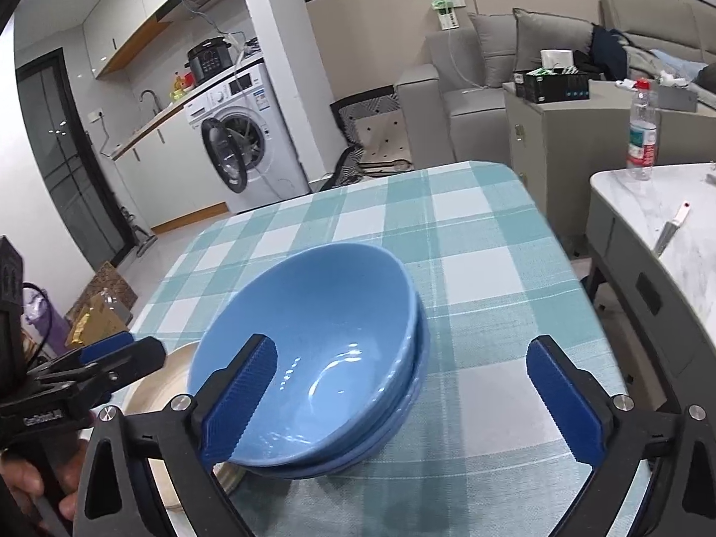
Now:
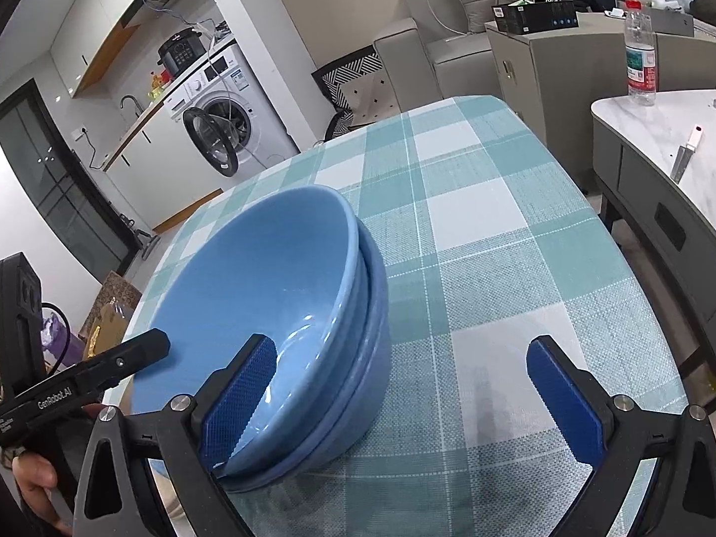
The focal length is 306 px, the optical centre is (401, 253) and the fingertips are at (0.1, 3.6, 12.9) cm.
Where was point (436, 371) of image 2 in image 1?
[443, 398]
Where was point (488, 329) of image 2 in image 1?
[487, 370]
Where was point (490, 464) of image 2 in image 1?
[487, 473]
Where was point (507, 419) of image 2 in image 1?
[500, 438]
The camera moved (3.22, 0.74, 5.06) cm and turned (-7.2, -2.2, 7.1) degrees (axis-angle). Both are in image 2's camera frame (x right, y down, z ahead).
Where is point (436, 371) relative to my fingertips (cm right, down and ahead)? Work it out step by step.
Same point in image 1: (443, 398)
Lens distortion: too large to triangulate
Depth by eye: about 17.9 cm
Right of the camera: about 2.2 cm
Down from the camera: about 7.3 cm
From the fingertips = (right, down, depth) - fingertips = (2.2, 7.3, 17.9) - (0.1, 3.6, 12.9) = (2.1, 3.7, 5.0) cm
Between the fingers? no
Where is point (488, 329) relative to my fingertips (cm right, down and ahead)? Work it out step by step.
Same point in image 1: (487, 370)
Lens distortion: too large to triangulate
Depth by eye: about 18.5 cm
Right of the camera: about 5.5 cm
Down from the camera: about 4.9 cm
From the fingertips = (right, down, depth) - fingertips = (5.5, 4.9, 18.5) - (0.1, 3.6, 12.9) = (5.4, 1.3, 5.6) cm
Between the fingers? no
